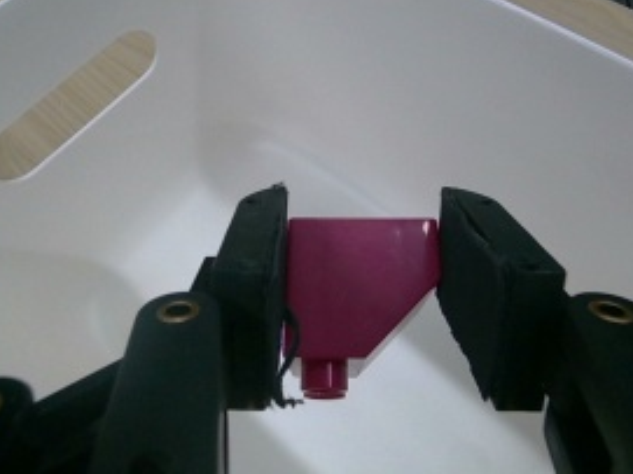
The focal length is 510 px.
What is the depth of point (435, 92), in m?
0.191
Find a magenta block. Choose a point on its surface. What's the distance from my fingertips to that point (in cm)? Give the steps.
Where the fingertips would meet: pixel (358, 232), depth ≈ 11.2 cm
Magenta block: pixel (356, 283), depth ≈ 9.7 cm
Forward = object depth − fingertip depth = 9.7 − 11.2 = -1.5 cm
Right of the fingertips ≈ -0.2 cm
Down from the fingertips ≈ 0.9 cm
Straight-line distance = √(forward² + right² + down²) = √((-1.5)² + (-0.2)² + 0.9²) = 1.8 cm
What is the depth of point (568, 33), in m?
0.139
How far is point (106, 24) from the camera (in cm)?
19.2
